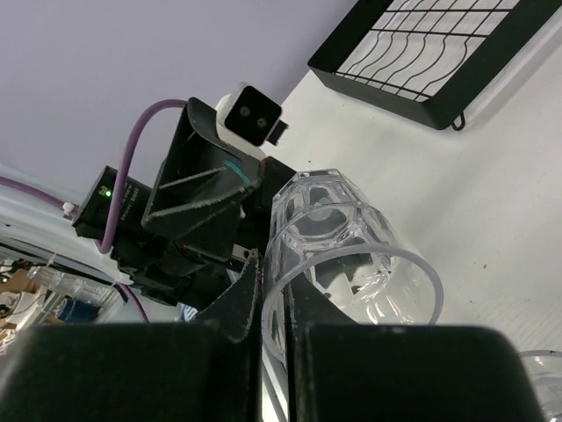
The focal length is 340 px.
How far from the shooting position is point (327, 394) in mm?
32

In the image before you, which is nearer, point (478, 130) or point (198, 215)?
point (198, 215)

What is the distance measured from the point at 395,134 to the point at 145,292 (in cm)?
39.5

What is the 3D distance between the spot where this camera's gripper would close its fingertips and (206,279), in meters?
0.40

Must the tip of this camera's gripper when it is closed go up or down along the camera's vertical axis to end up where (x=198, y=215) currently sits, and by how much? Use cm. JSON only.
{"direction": "up", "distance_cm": 1.9}

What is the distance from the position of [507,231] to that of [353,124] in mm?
291

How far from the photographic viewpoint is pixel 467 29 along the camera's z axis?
45.1 centimetres

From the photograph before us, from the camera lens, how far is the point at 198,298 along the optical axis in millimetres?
515

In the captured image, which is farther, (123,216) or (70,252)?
(70,252)

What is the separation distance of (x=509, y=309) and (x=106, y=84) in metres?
0.70

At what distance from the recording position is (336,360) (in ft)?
0.11

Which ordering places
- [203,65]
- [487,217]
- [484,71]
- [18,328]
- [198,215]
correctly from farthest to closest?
[18,328]
[203,65]
[484,71]
[487,217]
[198,215]

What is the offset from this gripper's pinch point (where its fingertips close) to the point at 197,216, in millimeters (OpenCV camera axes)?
(-41, -18, 30)

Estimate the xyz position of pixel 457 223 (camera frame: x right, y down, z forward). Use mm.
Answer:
(179, 12, 343)

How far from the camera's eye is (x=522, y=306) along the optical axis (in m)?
0.27

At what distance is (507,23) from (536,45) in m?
0.05

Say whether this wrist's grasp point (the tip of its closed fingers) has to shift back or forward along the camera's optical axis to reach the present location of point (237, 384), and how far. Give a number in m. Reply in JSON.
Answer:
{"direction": "back", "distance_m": 0.096}

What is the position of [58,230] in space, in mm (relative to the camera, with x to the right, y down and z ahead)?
(-243, 21, 374)

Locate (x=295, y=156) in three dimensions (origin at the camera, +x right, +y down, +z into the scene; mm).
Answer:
(28, -97, 606)

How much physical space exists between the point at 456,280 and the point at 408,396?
1.080 feet

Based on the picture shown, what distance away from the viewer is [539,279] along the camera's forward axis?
273 mm

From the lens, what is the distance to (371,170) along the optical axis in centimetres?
46.3

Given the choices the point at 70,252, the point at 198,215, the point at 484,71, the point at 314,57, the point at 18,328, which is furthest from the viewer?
the point at 18,328

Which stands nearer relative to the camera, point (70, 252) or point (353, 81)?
point (70, 252)

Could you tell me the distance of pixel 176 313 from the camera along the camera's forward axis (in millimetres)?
632

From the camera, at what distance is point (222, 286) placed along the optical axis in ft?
1.78

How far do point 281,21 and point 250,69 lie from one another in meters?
0.11
